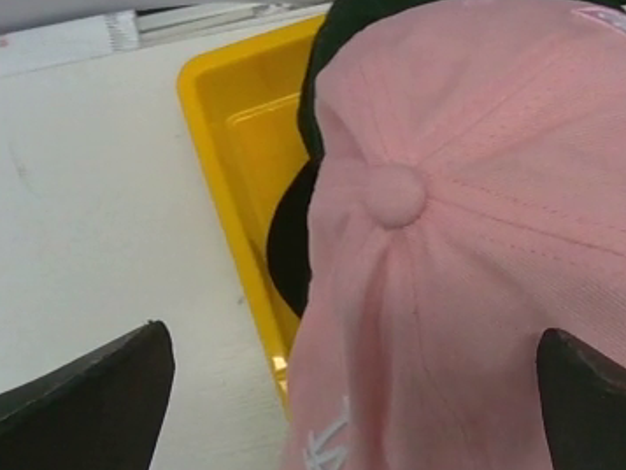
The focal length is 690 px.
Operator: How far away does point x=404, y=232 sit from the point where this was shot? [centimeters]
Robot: 16.0 centimeters
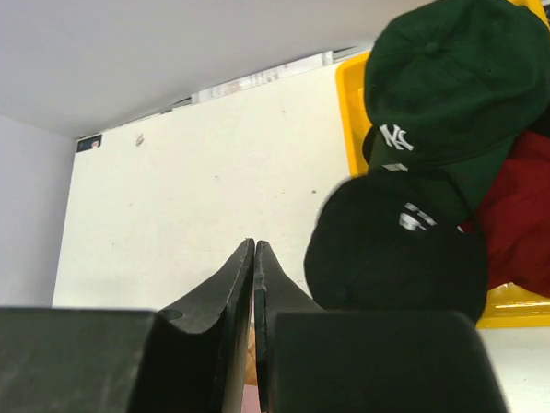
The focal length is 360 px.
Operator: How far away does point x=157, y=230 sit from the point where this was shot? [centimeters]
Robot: 74.1 centimeters
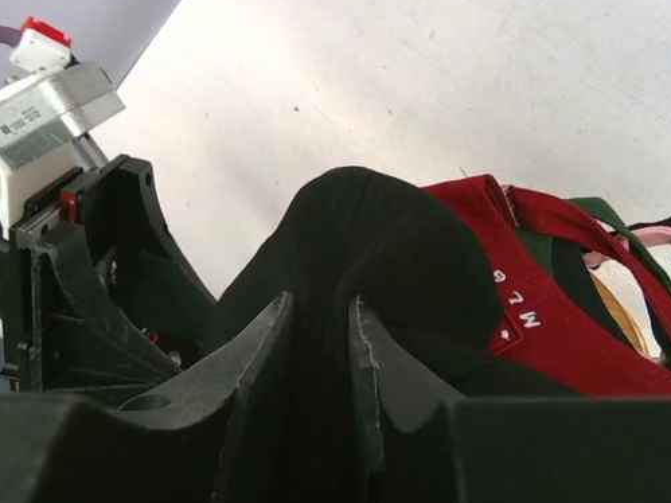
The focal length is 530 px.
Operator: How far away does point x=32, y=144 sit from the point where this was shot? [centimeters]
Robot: 20.1 centimeters
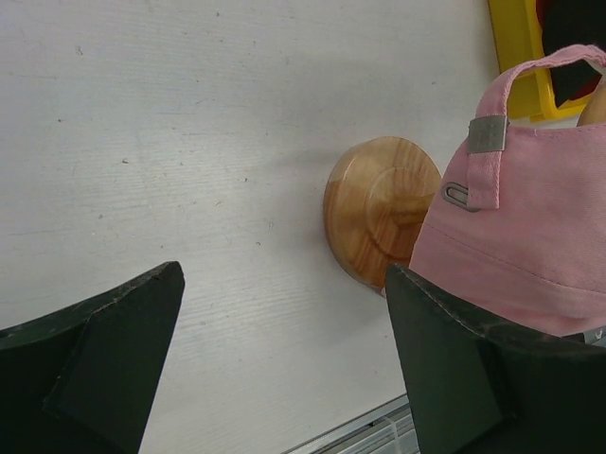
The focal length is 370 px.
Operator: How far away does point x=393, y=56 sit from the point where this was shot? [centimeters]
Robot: 40.1 centimeters
